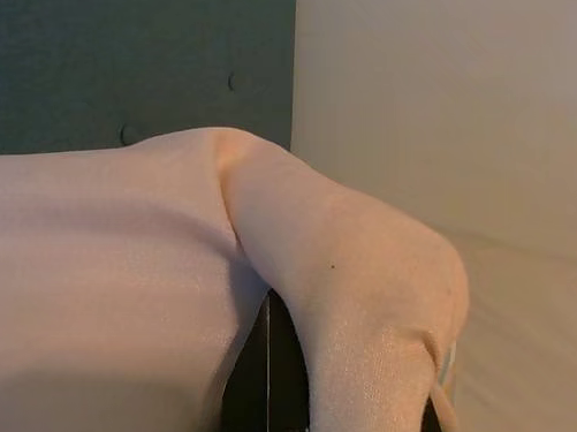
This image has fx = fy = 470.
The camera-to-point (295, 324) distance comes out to 0.081 m.
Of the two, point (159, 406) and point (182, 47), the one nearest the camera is point (159, 406).
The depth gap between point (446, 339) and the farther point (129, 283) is 0.028 m.
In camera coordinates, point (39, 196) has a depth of 0.105 m.
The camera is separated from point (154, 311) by 0.099 m.
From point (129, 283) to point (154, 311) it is 0.009 m.
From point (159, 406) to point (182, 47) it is 0.559 m.
